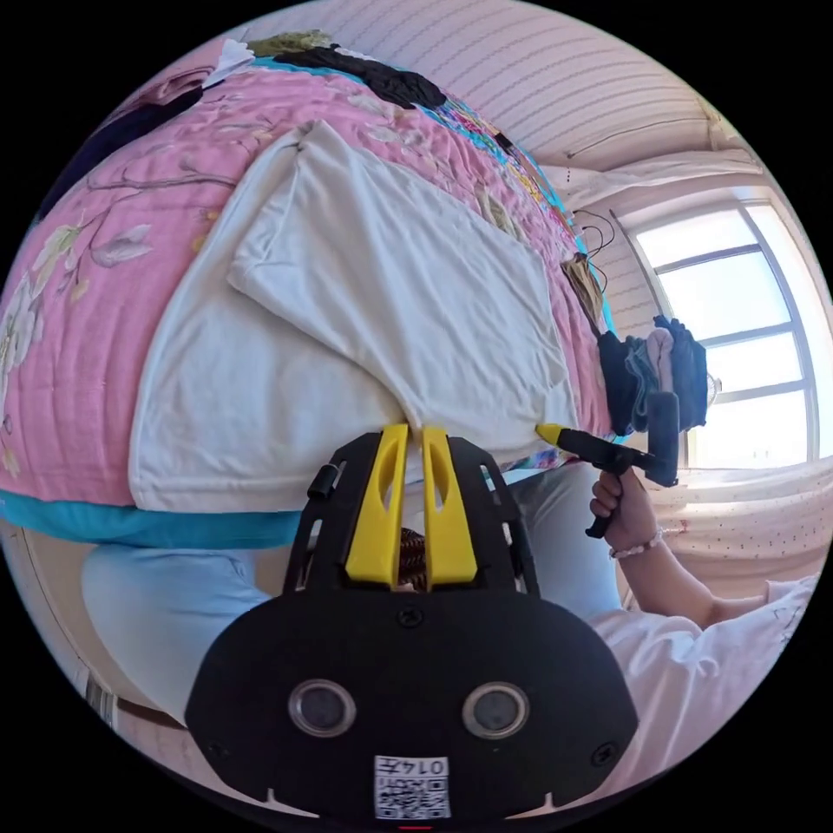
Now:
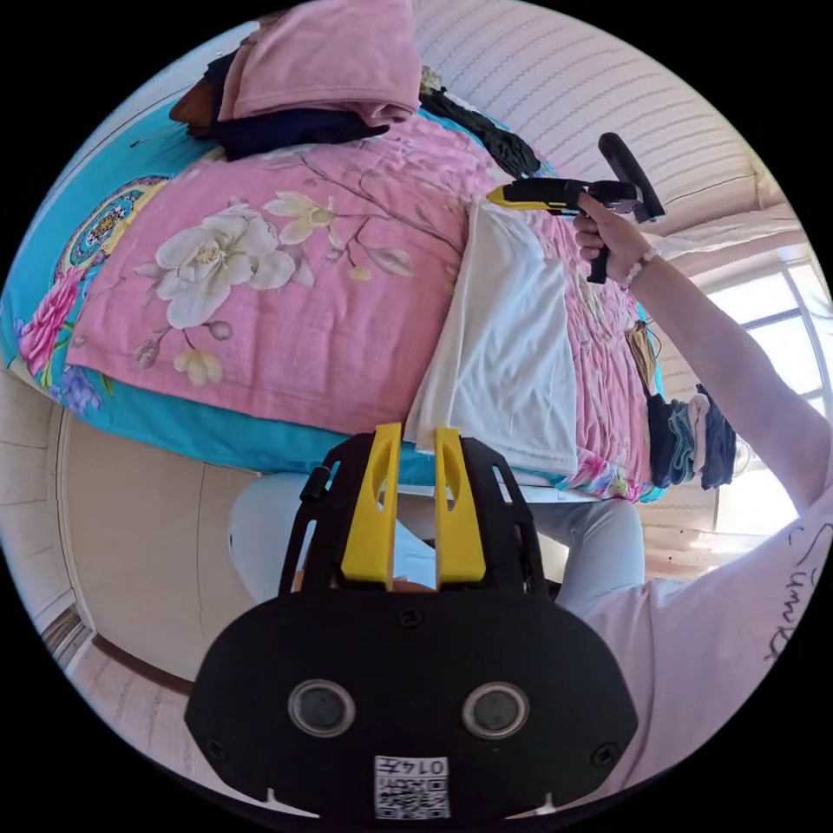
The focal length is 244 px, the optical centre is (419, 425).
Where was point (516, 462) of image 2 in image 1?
hidden
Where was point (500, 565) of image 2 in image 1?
on the gripper
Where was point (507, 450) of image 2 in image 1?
hidden
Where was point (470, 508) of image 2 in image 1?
moved
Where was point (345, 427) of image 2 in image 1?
[94, 497]
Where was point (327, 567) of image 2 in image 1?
on the gripper
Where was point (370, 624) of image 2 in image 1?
on the gripper
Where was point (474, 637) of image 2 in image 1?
on the gripper
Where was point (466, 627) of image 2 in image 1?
on the gripper
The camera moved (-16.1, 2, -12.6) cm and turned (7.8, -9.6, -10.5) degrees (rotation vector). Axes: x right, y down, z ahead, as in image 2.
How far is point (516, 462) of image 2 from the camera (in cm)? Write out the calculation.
Same point in image 1: hidden, so can't triangulate
Estimated depth ≈ 30.8 cm
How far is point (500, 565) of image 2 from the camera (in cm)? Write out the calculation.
Same point in image 1: it moves with the camera, so can't triangulate
Estimated depth ≈ 6.1 cm
